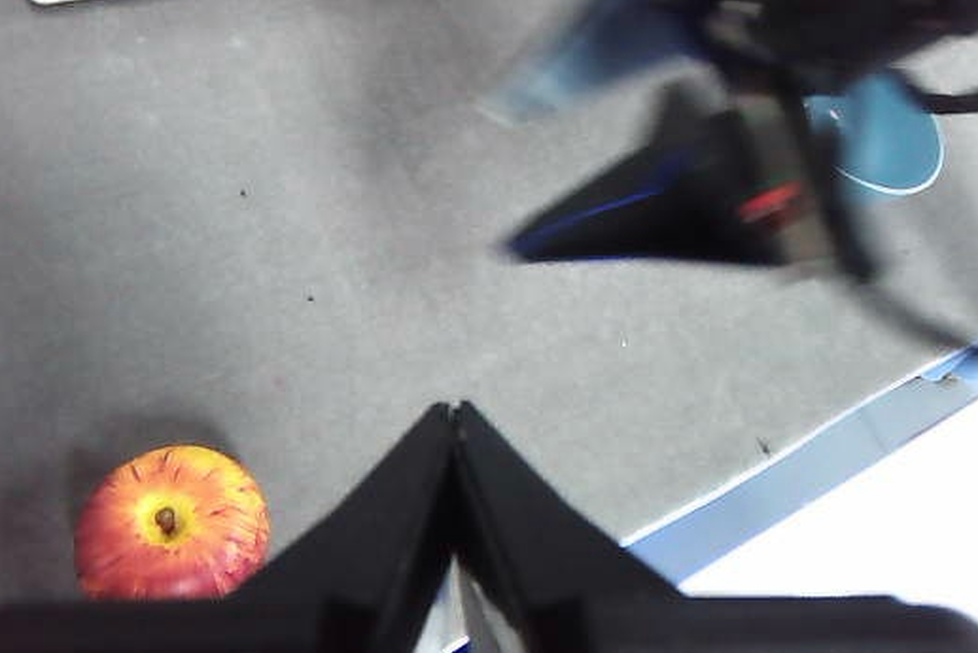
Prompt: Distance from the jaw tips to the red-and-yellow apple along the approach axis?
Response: 18 centimeters along the approach axis.

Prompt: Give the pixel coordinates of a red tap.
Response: I don't see any red tap in this image.

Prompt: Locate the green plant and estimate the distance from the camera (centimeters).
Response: I don't see a green plant.

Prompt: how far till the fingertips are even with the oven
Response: I don't see an oven.

